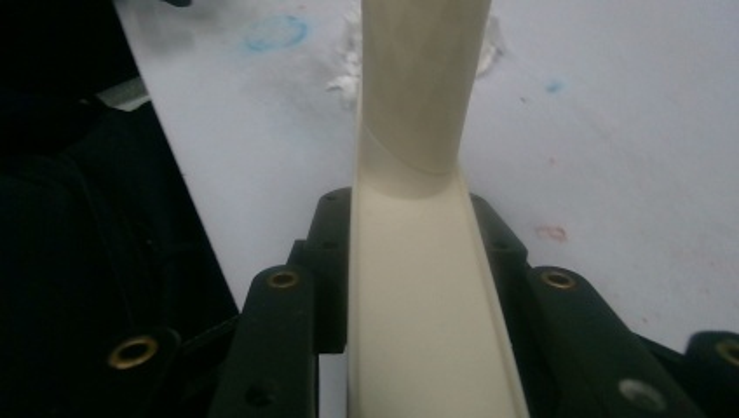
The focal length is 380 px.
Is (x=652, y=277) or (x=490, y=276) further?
(x=652, y=277)

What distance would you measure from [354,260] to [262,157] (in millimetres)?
172

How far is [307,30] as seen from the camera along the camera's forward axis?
29.6 centimetres

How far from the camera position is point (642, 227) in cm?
18.7

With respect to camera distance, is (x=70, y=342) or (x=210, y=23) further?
(x=210, y=23)

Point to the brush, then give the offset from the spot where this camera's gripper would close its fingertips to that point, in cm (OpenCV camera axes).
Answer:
(419, 288), offset (0.1, 0.9, -3.7)

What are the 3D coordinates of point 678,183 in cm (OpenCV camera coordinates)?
(16.2, -1.3, 19.7)

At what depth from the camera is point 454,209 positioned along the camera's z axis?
0.293ft

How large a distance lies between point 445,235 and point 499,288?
16 mm

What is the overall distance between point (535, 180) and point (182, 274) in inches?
9.06

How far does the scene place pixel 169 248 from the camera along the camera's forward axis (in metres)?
0.262

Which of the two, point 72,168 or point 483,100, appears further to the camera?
point 72,168

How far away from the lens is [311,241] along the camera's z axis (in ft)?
0.282

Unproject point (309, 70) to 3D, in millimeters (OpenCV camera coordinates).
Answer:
(-43, -99, 271)

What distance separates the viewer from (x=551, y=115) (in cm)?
22.8

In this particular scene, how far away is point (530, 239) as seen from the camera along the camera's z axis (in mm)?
189

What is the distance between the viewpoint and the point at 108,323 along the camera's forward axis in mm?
234

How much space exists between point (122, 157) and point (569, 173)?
12.78 inches
